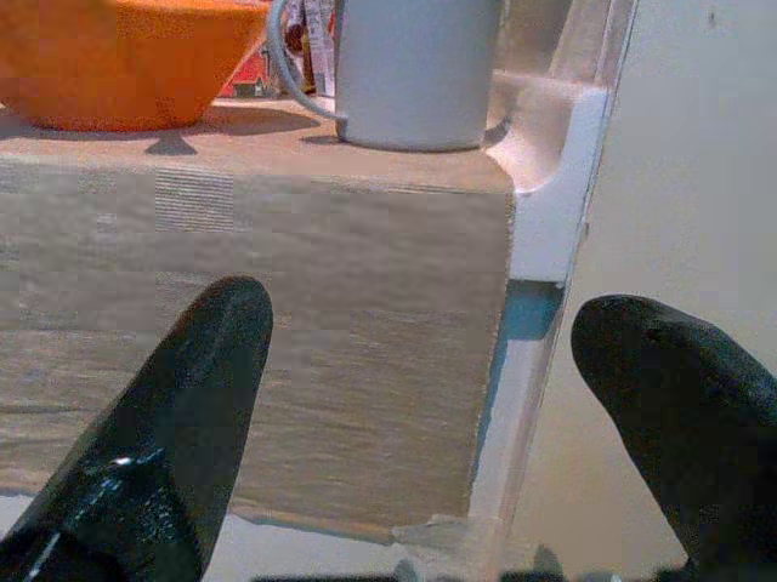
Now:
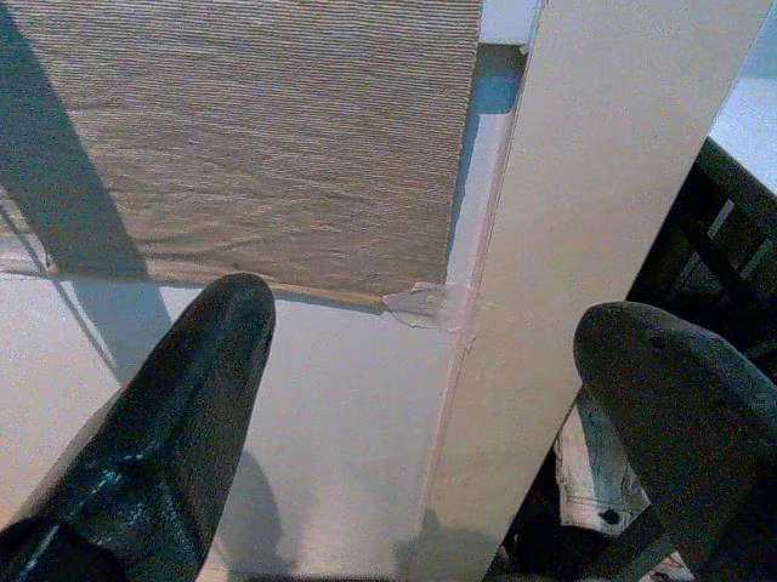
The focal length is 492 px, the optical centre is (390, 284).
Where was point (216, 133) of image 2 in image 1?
hidden
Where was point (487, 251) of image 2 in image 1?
[519, 487]
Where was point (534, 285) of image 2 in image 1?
[577, 525]
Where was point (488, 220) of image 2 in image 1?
[519, 452]
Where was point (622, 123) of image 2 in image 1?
hidden
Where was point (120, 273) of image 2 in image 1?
hidden
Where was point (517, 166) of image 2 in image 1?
[554, 401]
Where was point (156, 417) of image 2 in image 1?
on the gripper
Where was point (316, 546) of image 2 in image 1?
out of view
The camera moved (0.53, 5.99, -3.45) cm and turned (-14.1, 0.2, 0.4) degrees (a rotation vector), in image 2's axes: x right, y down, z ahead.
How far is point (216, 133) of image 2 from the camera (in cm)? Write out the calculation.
Same point in image 1: hidden, so can't triangulate
Depth ≈ 25.9 cm
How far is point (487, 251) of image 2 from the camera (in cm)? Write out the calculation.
Same point in image 1: (519, 487)
Lens distortion: small
Without the rotation = (519, 487) rotated by (14.1, -0.2, -0.4) degrees = (510, 355)
Disparity in y = 355 - 251 = 104 px
Pixels from centre = 355 - 284 = 71 px
Depth = (focal length · move down - pixels from centre · move ahead) / disparity = (492 · 5.99 - 71 · (-3.45)) / 104 = (2947.08 - (-244.95)) / 104 = 3192.03 / 104 = 30.7 cm
